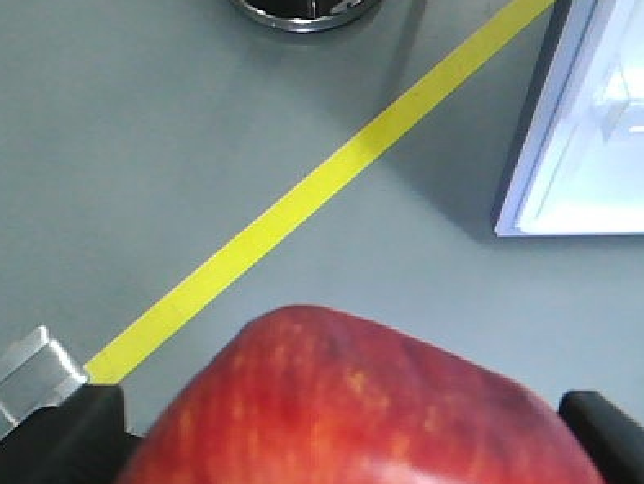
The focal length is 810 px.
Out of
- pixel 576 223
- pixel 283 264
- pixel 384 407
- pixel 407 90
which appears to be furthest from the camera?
pixel 407 90

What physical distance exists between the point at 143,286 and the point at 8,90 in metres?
0.463

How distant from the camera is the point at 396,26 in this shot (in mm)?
1432

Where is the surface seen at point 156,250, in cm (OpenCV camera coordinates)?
(-25.4, 1.4, 124.7)

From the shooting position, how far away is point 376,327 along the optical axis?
0.116 metres

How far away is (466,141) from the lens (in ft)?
4.296

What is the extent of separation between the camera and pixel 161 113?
4.492 feet

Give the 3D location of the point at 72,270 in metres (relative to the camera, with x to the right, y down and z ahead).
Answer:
(-0.377, 0.043, 1.239)

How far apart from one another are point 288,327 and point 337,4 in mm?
1361

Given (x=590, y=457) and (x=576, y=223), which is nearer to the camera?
(x=590, y=457)

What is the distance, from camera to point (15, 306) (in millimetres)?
1215

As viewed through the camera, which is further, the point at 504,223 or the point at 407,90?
the point at 407,90

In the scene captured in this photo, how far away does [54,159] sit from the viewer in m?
1.336

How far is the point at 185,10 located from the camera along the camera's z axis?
147.6cm

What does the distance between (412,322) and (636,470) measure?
108.7 centimetres

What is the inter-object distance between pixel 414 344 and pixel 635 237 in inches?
46.78

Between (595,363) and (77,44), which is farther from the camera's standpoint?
(77,44)

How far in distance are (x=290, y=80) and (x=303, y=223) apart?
0.281 m

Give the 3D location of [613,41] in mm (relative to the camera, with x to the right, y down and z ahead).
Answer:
(270, -186, 747)

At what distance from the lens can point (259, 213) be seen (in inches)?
49.85

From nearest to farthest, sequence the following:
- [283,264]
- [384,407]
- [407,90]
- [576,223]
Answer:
1. [384,407]
2. [576,223]
3. [283,264]
4. [407,90]

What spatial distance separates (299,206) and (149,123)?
30.4 centimetres

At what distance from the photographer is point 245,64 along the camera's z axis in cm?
141.0
